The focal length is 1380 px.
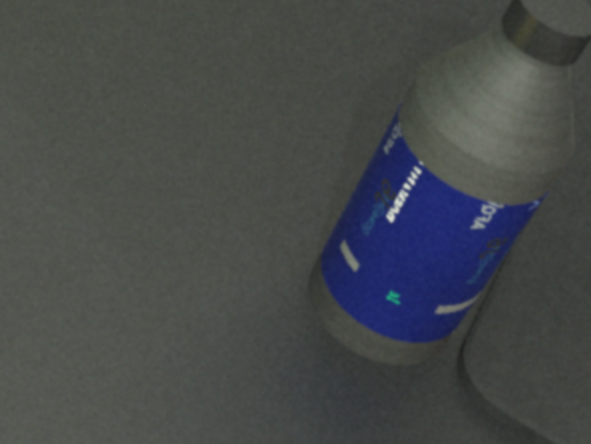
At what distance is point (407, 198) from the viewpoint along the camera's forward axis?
0.503 m

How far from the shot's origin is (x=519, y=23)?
467 millimetres

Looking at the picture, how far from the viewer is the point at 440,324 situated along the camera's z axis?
54.1 cm

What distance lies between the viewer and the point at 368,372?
54.6 centimetres

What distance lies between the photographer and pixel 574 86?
0.748 m

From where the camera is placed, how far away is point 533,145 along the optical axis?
481 millimetres

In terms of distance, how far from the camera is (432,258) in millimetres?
512
